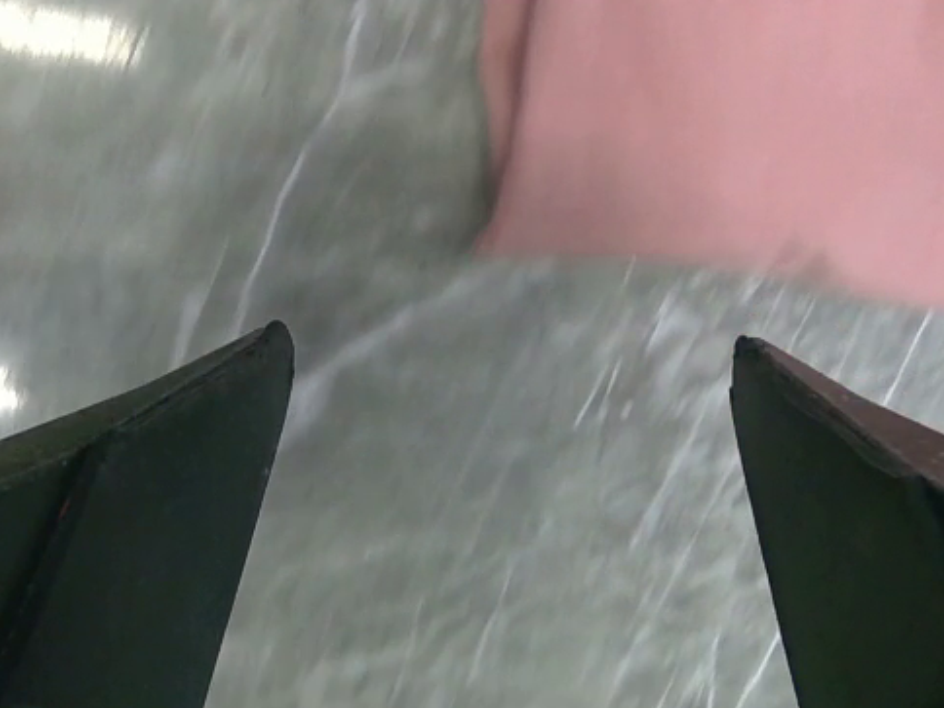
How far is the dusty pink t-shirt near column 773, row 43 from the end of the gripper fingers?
18.0 centimetres
